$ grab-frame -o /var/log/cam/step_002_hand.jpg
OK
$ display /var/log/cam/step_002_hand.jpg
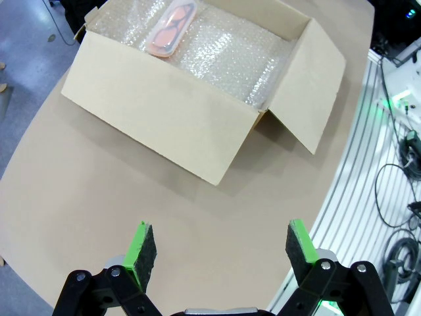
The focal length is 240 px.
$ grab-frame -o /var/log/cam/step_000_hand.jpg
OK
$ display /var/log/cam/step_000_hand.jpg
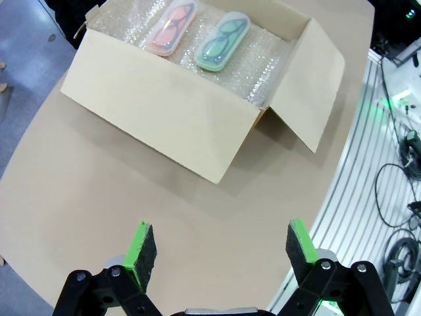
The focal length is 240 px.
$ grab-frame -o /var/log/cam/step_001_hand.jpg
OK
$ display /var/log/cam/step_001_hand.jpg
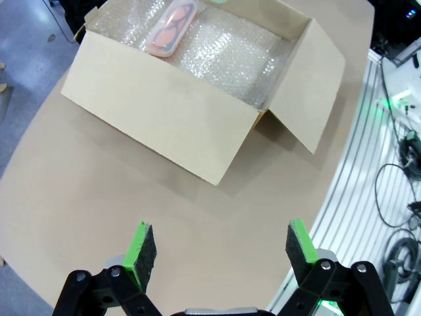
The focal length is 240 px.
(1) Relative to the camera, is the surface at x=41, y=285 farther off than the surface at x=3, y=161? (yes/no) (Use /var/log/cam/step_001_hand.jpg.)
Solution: no
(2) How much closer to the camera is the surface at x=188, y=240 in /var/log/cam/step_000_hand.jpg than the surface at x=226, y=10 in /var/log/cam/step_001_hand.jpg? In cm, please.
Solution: 8.4 centimetres
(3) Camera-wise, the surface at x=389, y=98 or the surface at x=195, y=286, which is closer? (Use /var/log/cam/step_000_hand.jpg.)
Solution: the surface at x=195, y=286
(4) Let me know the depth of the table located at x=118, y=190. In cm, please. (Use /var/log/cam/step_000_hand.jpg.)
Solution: about 39.3 centimetres
